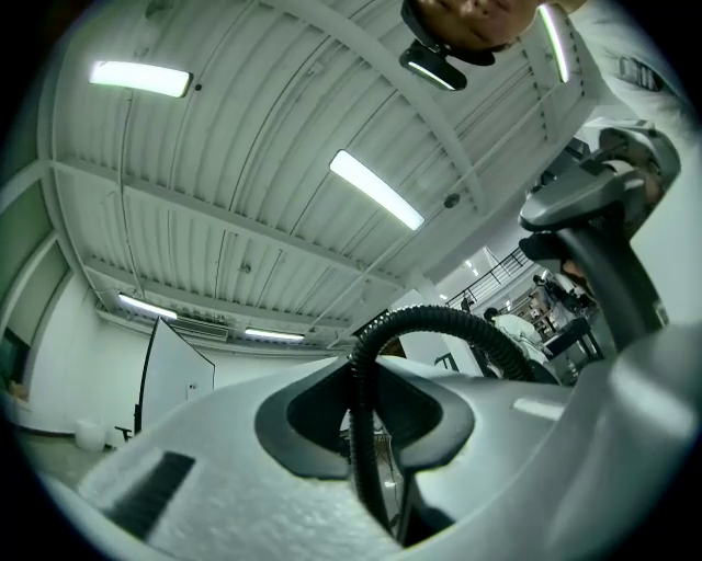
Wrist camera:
Query: how far apart the spot at 377,224 and the spot at 441,185
A: 2.19 meters B: 1.45 meters C: 0.96 meters
Result: C
Query: Give me the depth of the spot at 474,169.
A: 2.10 meters B: 1.45 meters
Result: B
Query: ok so the spot at 377,224 and the spot at 253,290, which one is further away from the camera in this shot
A: the spot at 377,224 B: the spot at 253,290
Result: B
Query: depth of the spot at 259,332
A: 2.67 meters B: 1.61 meters
Result: A
Query: distance from camera to the spot at 231,281?
A: 0.57 meters B: 2.11 meters C: 1.36 meters D: 0.88 meters
Result: B
Query: In this picture, how far from the camera is the spot at 441,185?
A: 1.79 meters B: 0.85 meters
Result: A
Query: Could you work out the distance between the spot at 231,281 and the spot at 474,169?
A: 1.99 meters B: 1.14 meters C: 3.49 meters
Result: C
Query: Where along the depth axis is the spot at 456,243, counting from the camera?
A: 1.10 meters B: 2.35 meters
Result: B
